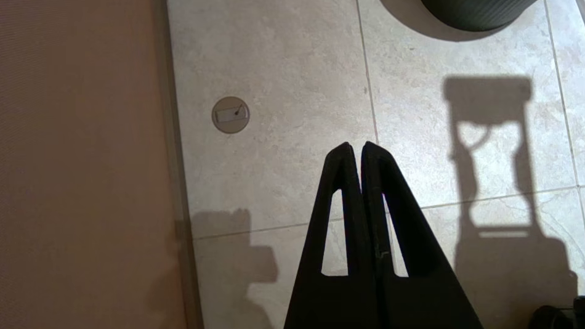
<question>In this picture, how far from the camera is the spot at pixel 236,81? Roughly is fine.</question>
<answer>65cm.</answer>
<question>Need depth of the spot at pixel 197,205 from the camera. Roughly is fine.</question>
<answer>63cm.</answer>
<question>Is distance camera to the spot at pixel 111,322 smaller than 90cm?</question>
<answer>Yes.</answer>
<question>Does the spot at pixel 508,146 appear closer to the camera than the spot at pixel 40,22 in this picture?</question>
<answer>No.</answer>
<question>Depth to the spot at pixel 490,18, please. Roughly is fine.</question>
<answer>58cm.</answer>
<question>What is the depth value of the spot at pixel 257,18? Roughly is fine.</question>
<answer>65cm.</answer>
